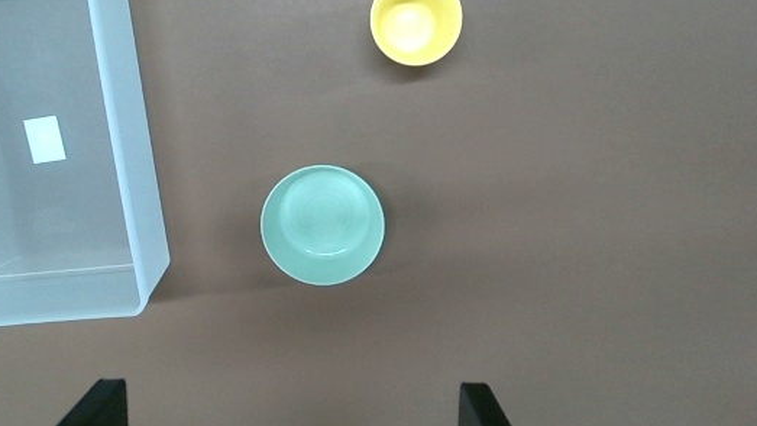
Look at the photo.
* **lens-to-white label at (x=42, y=129) distance:** 57.4cm
* **breadth of the bowl at (x=322, y=219):** 12.5cm
* **viewer distance to the bowl at (x=322, y=219):** 58.3cm
